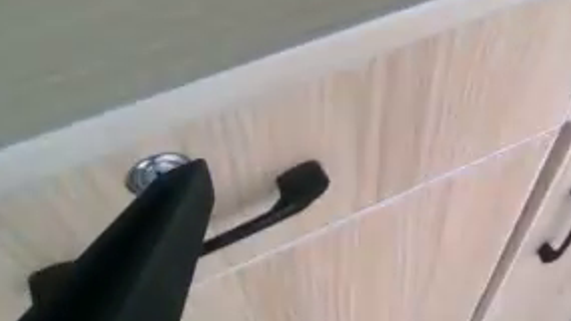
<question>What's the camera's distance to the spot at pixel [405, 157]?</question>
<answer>About 347 mm</answer>
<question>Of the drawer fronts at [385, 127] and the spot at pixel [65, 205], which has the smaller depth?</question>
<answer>The spot at pixel [65, 205]</answer>
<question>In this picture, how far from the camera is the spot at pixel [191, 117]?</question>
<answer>About 251 mm</answer>
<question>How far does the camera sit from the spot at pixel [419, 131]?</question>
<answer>About 329 mm</answer>
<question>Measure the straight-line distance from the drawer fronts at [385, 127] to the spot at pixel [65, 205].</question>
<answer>About 140 mm</answer>
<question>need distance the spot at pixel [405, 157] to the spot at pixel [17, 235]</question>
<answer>About 182 mm</answer>
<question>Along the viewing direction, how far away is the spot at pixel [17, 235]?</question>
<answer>About 262 mm</answer>
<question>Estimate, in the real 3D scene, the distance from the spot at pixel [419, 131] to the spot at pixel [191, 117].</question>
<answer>About 126 mm</answer>
